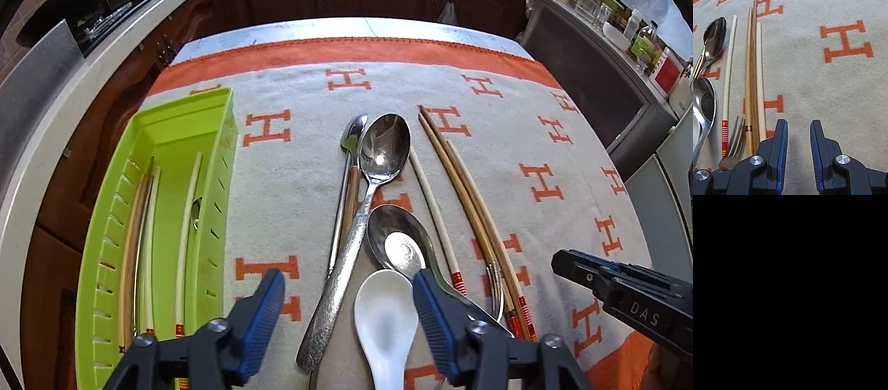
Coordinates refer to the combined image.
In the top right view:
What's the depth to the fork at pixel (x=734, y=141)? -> 0.170 metres
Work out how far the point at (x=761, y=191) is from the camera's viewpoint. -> 0.070 metres
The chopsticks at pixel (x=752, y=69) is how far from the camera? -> 0.185 metres
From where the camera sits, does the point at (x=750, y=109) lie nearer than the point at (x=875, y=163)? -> no
